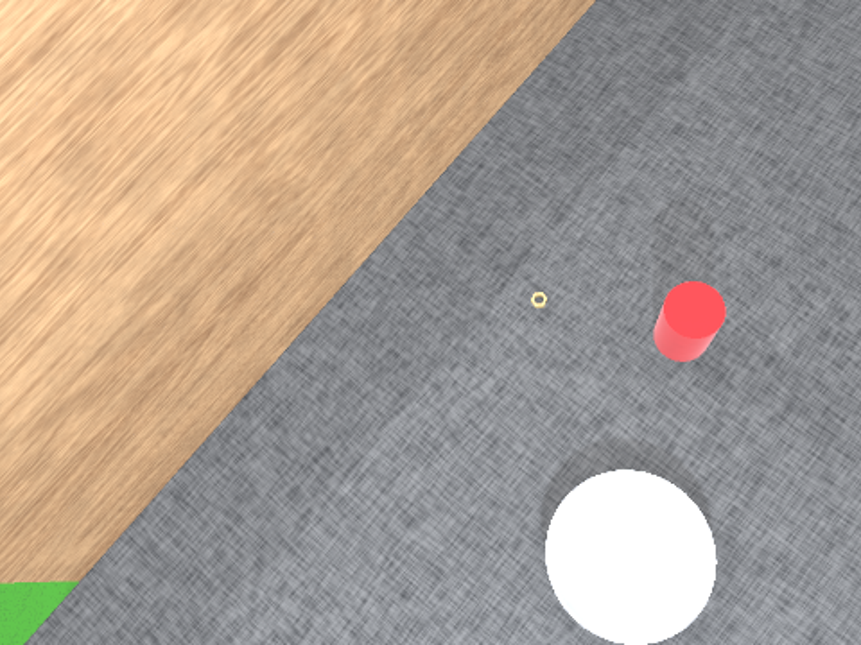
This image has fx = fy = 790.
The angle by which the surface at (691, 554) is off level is 39°.
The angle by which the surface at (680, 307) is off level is 0°.
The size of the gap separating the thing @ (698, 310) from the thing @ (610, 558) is 4.2 inches.
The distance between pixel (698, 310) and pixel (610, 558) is 8.4 inches.
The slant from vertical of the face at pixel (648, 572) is 90°.
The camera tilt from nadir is 20°.
